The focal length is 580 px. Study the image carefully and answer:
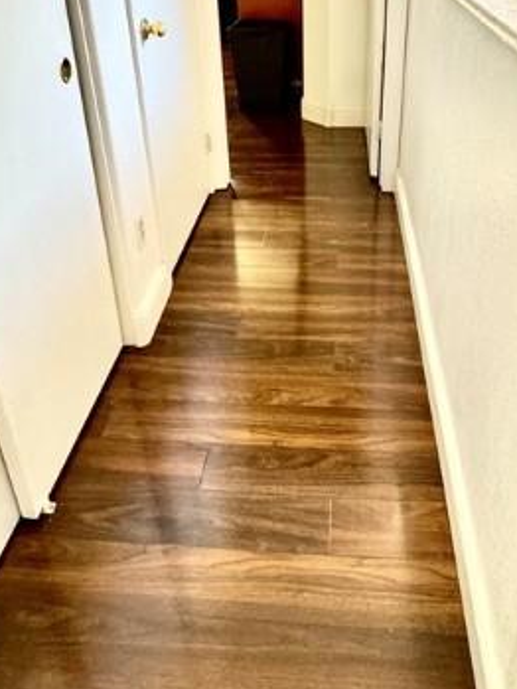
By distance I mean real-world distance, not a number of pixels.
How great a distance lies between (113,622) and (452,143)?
1307mm

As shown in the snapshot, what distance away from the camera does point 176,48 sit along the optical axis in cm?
201

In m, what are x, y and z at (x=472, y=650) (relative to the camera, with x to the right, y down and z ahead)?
(0.40, 0.53, 1.23)

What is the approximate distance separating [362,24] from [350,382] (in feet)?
7.62

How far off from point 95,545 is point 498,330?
101cm

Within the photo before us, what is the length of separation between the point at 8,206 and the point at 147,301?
806 mm

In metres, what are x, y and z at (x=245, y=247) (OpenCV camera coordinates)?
(-0.05, -0.44, 2.44)

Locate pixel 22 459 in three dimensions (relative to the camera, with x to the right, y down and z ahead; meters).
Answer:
(-0.51, 0.22, 1.40)

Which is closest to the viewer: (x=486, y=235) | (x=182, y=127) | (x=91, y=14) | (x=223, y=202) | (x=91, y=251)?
(x=486, y=235)

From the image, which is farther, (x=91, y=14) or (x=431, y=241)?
(x=431, y=241)

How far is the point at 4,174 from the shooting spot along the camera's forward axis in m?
1.16

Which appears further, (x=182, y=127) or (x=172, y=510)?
(x=182, y=127)

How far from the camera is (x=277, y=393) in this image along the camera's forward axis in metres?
1.80

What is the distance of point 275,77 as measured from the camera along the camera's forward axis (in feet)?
11.6

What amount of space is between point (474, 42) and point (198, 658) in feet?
4.36

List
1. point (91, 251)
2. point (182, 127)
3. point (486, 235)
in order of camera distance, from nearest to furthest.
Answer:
1. point (486, 235)
2. point (91, 251)
3. point (182, 127)

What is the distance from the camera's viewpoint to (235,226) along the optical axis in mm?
2582

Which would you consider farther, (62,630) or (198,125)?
(198,125)

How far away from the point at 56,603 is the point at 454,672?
2.61 ft

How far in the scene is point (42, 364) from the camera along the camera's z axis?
1.43 m

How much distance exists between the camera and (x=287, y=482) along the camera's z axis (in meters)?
1.57

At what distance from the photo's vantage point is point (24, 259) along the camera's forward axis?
1279mm

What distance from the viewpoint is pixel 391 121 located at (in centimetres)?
254
